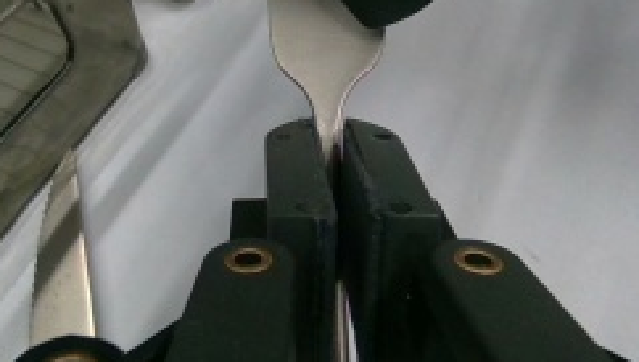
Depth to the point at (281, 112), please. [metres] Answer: Approx. 0.207 m
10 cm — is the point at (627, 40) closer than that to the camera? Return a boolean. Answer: False
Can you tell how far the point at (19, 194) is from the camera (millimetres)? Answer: Approx. 178 mm
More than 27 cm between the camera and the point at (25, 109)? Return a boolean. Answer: False
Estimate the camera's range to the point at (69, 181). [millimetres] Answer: Approx. 185 mm
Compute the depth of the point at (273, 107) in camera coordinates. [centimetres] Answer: Approx. 20.8 cm
